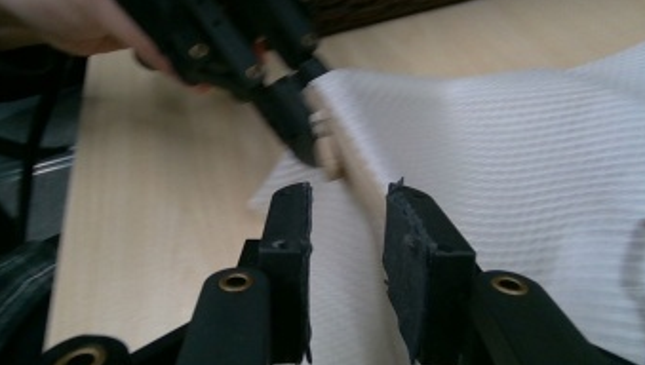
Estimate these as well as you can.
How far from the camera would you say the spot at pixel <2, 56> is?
about 22.3cm
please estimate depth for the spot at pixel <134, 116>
about 28.3cm
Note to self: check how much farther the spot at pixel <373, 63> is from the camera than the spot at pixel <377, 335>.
about 12.8cm
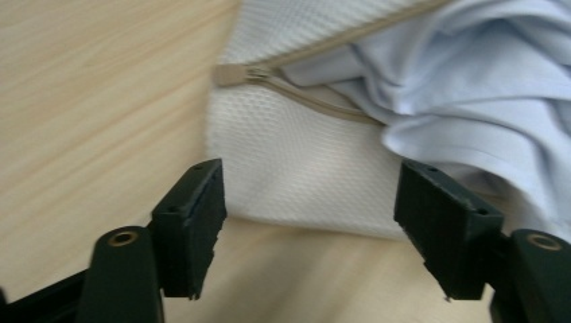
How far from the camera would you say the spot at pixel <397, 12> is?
about 12.8cm
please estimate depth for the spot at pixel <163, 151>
about 15.8cm
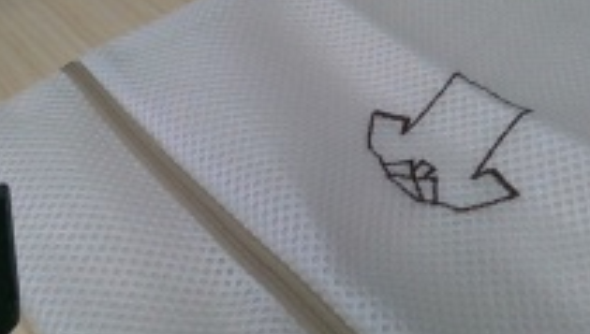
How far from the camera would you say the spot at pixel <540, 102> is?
about 25.7cm
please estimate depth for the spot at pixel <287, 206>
about 21.6cm
